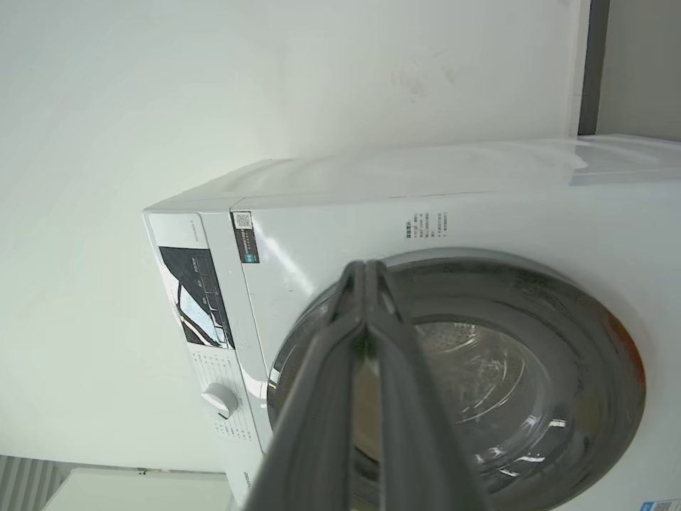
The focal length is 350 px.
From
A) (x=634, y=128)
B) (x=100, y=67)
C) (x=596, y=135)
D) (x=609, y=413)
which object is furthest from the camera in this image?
(x=100, y=67)

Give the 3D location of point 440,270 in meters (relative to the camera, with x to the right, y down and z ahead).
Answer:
(0.105, 0.016, 0.364)

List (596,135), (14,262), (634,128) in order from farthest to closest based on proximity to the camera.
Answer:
(14,262)
(596,135)
(634,128)

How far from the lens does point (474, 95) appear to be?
2.825 ft

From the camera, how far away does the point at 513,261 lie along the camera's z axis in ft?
1.20

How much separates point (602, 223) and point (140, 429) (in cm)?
183.7

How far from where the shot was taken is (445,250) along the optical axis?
39.4 cm

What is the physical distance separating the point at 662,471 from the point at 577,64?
0.86 m

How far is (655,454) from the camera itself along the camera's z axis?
0.48 meters

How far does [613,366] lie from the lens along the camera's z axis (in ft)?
1.27

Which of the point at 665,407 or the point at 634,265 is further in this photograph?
the point at 665,407

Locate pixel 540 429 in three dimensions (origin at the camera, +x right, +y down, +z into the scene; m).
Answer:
(0.296, 0.258, 0.497)

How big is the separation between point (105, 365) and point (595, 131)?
1.85m

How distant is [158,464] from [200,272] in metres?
1.66

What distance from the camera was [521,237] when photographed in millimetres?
383

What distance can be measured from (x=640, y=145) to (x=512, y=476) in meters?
0.60

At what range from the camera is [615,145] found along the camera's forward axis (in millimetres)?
599

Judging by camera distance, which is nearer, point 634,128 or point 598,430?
point 598,430

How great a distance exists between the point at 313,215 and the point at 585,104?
842 mm

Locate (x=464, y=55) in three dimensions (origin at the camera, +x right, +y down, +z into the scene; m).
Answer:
(0.304, -0.491, 0.830)

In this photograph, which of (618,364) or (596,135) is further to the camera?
(596,135)

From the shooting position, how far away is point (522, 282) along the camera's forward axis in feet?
1.18

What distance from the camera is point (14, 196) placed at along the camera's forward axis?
118.3 cm
